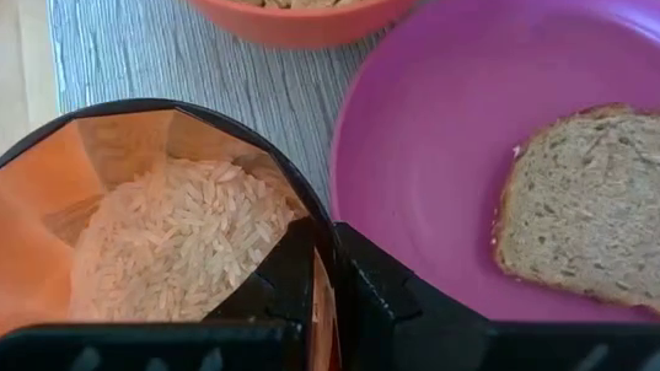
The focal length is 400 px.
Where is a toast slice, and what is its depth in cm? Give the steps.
Position in the image: (583, 241)
Edge pixels: (578, 293), (625, 106)
Apparent size = sqrt((625 - 578)**2 + (293 - 106)**2) = 193 px
Real size ~ 8.5 cm
Depth = focal length * real size / apparent size = 400 * 8.5 / 193 = 17.6 cm
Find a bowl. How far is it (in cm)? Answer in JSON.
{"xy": [283, 28], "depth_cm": 15.0}
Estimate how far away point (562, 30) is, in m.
0.199
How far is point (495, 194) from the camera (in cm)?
18.6
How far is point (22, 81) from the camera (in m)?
0.225
